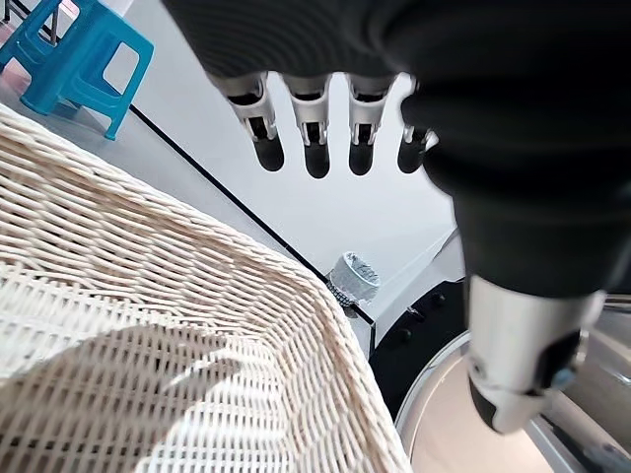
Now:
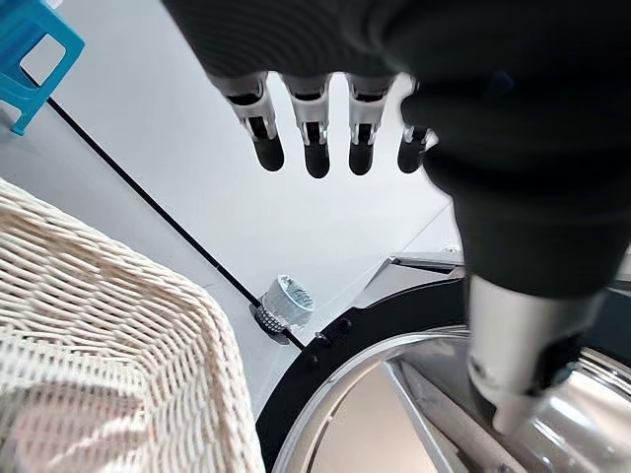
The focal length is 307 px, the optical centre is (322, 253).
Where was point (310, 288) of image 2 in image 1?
[372, 263]
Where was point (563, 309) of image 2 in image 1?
on the gripper
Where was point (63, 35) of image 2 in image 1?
[135, 42]
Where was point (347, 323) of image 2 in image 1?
[439, 297]
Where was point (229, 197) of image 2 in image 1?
[292, 179]
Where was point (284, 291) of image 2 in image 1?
[350, 267]
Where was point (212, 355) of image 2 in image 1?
[329, 332]
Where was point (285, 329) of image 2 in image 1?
[353, 304]
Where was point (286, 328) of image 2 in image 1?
[354, 303]
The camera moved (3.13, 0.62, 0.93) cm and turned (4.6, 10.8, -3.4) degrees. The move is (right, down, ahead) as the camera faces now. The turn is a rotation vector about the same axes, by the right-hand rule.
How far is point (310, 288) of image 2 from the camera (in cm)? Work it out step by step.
Same point in image 1: (372, 263)
Lens distortion: small
With the camera's turn undone = (372, 263) rotated by (-4.6, -10.8, 3.4) degrees = (312, 289)
Parallax in x = 312 - 310 = 2 px, too small to triangulate
Depth by eye ≈ 151.3 cm
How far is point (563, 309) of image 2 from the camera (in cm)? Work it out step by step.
Same point in image 1: it moves with the camera, so can't triangulate
Depth by eye ≈ 6.7 cm
